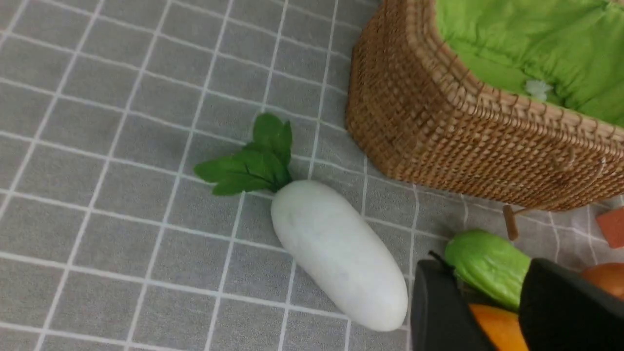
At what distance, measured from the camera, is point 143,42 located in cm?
36.1

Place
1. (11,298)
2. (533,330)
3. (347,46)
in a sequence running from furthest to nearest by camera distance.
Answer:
(347,46) > (11,298) > (533,330)

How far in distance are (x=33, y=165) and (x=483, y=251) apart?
32.4 cm

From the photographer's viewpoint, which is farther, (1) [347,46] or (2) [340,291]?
(1) [347,46]

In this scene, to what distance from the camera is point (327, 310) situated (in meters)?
0.323

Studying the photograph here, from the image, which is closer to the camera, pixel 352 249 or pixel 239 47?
pixel 352 249

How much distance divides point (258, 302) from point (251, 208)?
0.069 meters

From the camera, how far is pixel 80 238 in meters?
0.288

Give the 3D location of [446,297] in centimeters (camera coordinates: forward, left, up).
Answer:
(9.1, -2.7, -2.4)

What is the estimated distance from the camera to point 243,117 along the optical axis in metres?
0.362

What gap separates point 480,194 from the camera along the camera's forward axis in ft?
1.291

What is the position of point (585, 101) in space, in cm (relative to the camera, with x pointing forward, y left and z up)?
(44.4, -27.1, 8.0)

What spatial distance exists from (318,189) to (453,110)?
0.347 ft

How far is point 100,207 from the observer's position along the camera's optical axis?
29.9 centimetres

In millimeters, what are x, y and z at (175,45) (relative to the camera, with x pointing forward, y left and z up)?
(370, 117, 114)

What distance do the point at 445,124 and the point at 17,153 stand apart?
289 mm

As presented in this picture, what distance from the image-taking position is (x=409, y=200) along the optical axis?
15.08 inches

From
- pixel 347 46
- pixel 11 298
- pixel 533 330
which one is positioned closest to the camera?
pixel 533 330

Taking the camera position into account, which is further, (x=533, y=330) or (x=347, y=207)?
(x=347, y=207)

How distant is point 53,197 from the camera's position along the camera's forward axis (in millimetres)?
292

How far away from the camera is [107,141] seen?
1.045ft

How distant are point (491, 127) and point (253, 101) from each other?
0.189 metres

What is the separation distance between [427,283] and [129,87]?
310 millimetres
